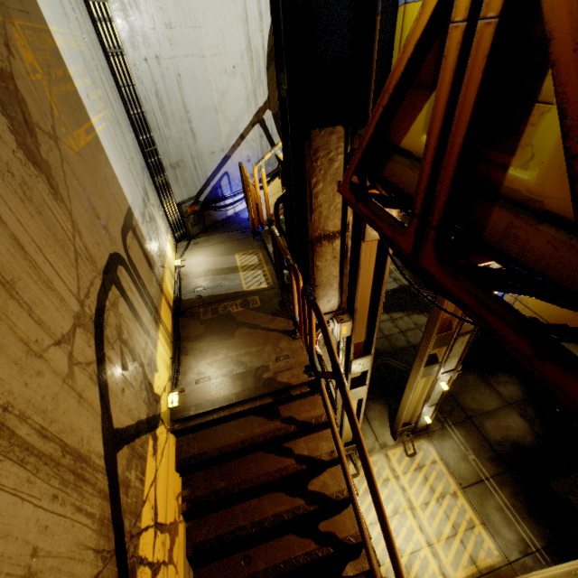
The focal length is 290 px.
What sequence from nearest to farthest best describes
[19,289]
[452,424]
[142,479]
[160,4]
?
1. [19,289]
2. [142,479]
3. [160,4]
4. [452,424]

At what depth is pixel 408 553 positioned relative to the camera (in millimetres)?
6797

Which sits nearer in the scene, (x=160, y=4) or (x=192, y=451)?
(x=192, y=451)

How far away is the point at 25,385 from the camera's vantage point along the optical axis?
1.53m

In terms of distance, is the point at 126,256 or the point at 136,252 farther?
the point at 136,252

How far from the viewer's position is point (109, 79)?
14.8 ft

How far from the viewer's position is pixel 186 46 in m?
5.39

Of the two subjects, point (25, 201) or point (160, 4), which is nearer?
point (25, 201)

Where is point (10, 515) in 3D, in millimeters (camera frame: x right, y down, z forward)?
(-1234, 1002, 1280)

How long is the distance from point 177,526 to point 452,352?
5.96 meters

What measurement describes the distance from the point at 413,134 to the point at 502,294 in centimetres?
1364

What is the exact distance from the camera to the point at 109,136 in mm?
3846

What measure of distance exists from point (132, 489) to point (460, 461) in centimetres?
902

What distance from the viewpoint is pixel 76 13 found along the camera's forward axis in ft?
12.1

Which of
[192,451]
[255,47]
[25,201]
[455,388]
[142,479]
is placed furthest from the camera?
[455,388]

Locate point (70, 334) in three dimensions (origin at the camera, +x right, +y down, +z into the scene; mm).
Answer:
(-1520, 318, 2014)

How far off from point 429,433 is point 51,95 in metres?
10.8

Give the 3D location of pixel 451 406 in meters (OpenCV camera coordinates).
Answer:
(5.24, 3.81, 9.34)

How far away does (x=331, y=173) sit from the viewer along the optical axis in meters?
3.12

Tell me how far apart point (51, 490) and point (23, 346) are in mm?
780

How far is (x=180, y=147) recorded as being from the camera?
600 cm

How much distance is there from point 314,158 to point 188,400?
3220 mm

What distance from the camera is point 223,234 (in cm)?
688
